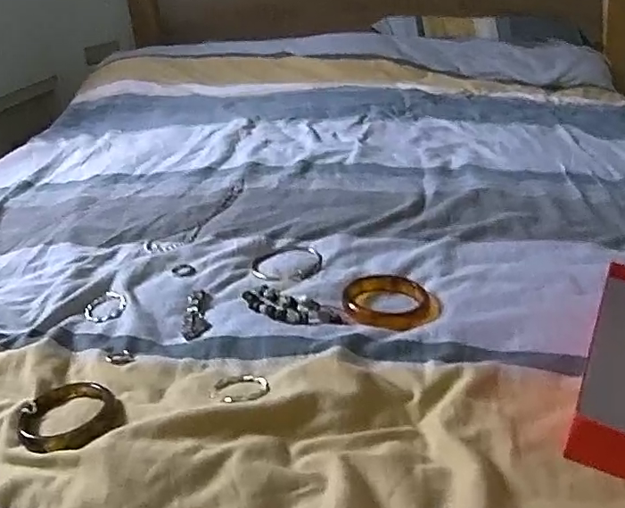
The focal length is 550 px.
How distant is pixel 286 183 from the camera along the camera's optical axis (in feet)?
2.436

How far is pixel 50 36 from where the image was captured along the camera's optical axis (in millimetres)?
2069

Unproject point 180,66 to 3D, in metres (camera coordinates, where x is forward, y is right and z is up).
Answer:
(1.605, -0.389, 0.596)

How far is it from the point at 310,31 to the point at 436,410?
1.792 meters

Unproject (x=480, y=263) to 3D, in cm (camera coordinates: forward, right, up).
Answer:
(51.9, 16.3, -0.5)

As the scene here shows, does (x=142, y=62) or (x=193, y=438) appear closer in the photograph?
(x=193, y=438)

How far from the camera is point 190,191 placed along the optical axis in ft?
2.464

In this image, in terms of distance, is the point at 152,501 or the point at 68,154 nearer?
the point at 152,501

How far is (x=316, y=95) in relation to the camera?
132.5 cm

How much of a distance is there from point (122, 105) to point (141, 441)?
1298mm

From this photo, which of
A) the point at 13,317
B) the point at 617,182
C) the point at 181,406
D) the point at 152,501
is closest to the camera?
the point at 152,501

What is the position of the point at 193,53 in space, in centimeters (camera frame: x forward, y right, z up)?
(169.0, -36.9, 67.2)

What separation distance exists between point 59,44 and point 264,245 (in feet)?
6.712

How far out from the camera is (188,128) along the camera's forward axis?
1127 millimetres

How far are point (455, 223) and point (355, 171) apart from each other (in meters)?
0.216

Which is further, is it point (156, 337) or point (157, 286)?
point (157, 286)

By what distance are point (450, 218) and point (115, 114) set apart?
3.453ft

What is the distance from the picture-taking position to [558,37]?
163.5 cm

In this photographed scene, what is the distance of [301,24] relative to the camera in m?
1.876

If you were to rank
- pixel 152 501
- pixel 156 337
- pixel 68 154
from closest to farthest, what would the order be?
pixel 152 501, pixel 156 337, pixel 68 154

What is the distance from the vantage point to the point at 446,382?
36.3 cm

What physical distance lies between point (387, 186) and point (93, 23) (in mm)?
1869

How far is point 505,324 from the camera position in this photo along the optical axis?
1.402ft
